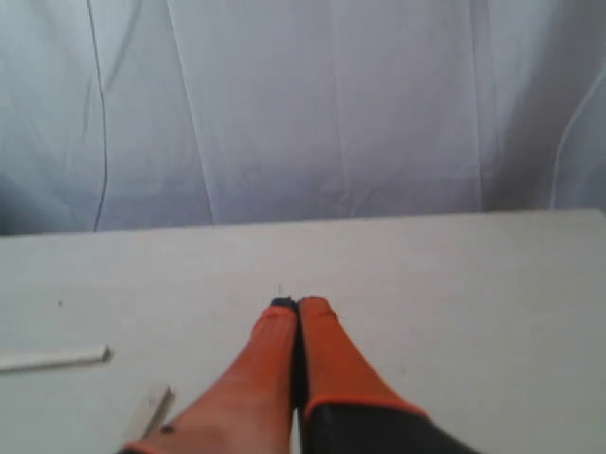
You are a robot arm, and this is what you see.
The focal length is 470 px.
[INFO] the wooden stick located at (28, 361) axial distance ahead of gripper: 27.8 cm
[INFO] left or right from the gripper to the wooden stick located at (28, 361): Left
